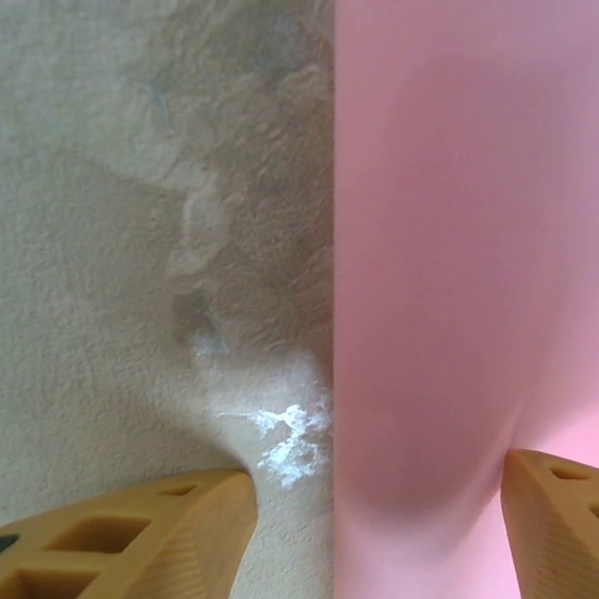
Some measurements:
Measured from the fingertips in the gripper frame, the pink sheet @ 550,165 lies 1.0 inches right, 2.3 inches up and 0.0 inches forward.
